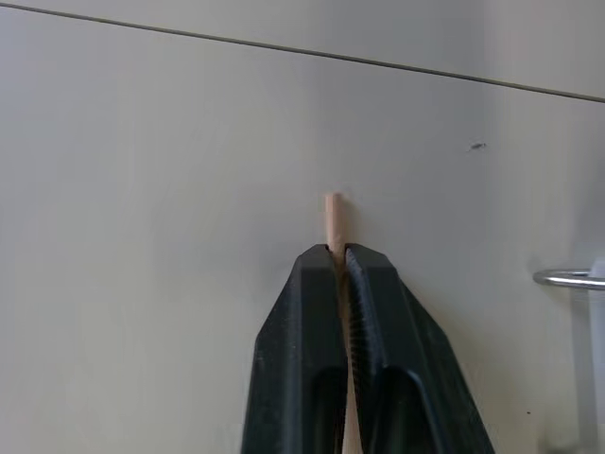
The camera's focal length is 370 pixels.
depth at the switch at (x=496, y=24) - switch not found
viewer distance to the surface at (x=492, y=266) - 11 cm
